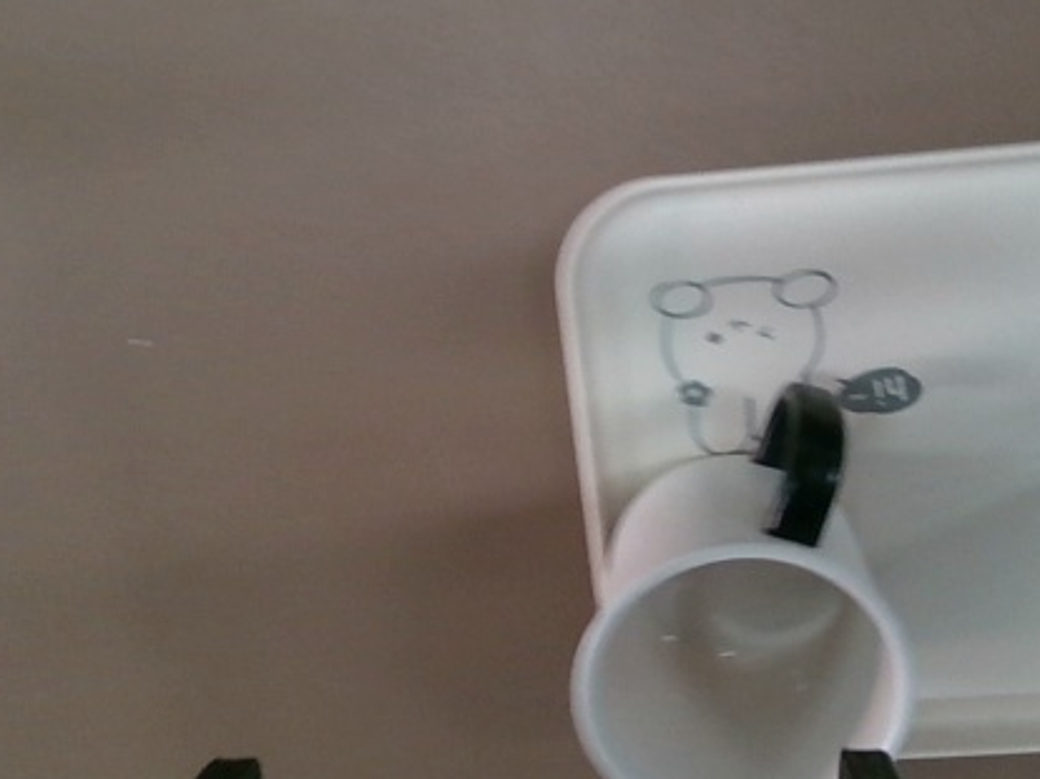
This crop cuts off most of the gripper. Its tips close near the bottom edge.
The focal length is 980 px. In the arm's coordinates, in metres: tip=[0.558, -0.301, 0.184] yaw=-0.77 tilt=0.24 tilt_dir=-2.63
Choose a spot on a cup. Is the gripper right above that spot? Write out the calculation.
Cup: pixel (742, 654)
Going straight down, the gripper lands at: (624, 420)
Error right in the picture ≈ 0.042 m
Error up in the picture ≈ -0.090 m
Picture right, in the arm's axes = (cos(yaw), sin(yaw)) = (cos(-0.77), sin(-0.77)) = (0.718, -0.696)
Picture up, in the arm's axes = (-sin(yaw), cos(yaw)) = (0.696, 0.718)
Move = error right × picture right + error up × picture up = 0.042 × (0.718, -0.696) + (-0.090) × (0.696, 0.718) = (-0.032, -0.094) m
New position = tip + move = (0.558, -0.301) + (-0.032, -0.094) = (0.526, -0.395) m
Length of the move = √((-0.032)² + (-0.094)²) = 0.099 m
Lined up (within 0.02 m)? 0.099 ≥ 0.02, so no
